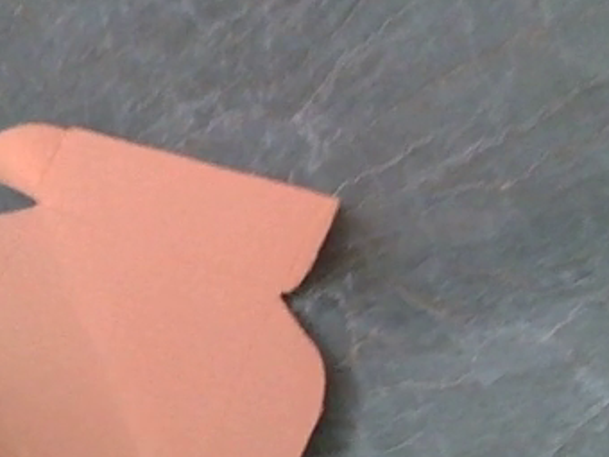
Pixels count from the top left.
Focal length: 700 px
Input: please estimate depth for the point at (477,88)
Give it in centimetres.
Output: 25.1
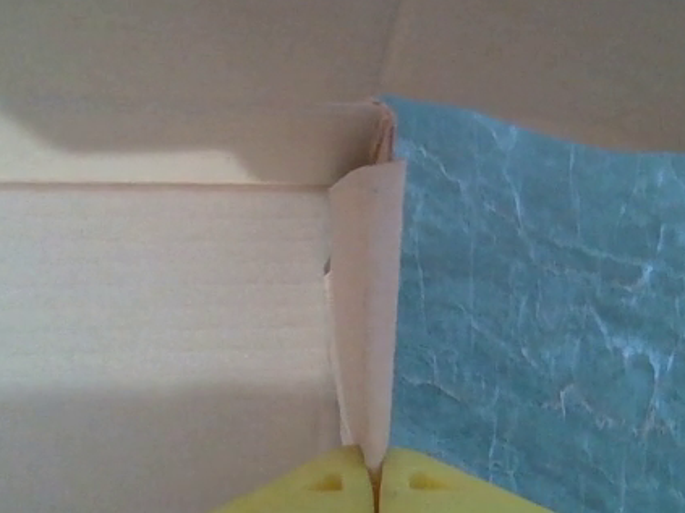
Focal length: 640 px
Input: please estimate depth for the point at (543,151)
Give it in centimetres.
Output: 22.1
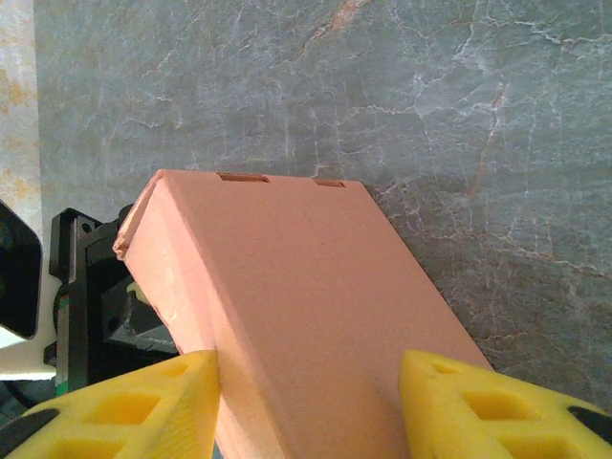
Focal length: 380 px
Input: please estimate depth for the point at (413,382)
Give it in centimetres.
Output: 8.3
